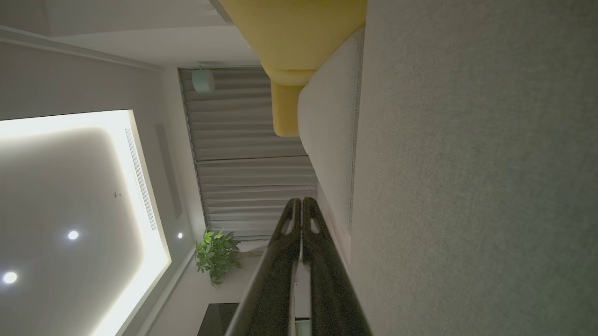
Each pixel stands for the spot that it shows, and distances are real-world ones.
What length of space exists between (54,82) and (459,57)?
9.114 feet

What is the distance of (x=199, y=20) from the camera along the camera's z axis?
4.968 feet

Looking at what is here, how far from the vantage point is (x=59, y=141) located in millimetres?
1762

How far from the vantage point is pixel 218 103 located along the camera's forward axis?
3508 mm

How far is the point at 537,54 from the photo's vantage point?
102 mm

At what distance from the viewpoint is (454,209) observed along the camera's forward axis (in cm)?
15.8

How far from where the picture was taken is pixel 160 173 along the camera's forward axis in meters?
3.311

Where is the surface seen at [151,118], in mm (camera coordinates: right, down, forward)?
(-2020, -925, 3097)

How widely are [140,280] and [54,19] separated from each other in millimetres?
2611

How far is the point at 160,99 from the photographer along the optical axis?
3302 millimetres

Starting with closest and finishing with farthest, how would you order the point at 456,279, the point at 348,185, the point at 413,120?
the point at 456,279, the point at 413,120, the point at 348,185

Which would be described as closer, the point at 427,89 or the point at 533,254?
the point at 533,254

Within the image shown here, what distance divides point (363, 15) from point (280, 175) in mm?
3452

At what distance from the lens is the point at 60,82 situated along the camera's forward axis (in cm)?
183.5

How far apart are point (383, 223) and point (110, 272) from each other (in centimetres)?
293.1

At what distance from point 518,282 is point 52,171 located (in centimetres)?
253.6

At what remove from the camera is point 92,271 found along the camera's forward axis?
6.656 ft

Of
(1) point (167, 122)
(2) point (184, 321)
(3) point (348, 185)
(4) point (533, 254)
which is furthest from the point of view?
(1) point (167, 122)

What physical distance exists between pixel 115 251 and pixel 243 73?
2.798 metres

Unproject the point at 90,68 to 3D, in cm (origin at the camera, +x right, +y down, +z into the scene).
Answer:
(-201.6, -114.0, 213.1)

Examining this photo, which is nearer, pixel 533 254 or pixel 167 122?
pixel 533 254

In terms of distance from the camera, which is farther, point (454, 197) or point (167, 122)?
point (167, 122)

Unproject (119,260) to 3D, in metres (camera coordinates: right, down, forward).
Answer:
(-1.912, 0.784, 2.391)
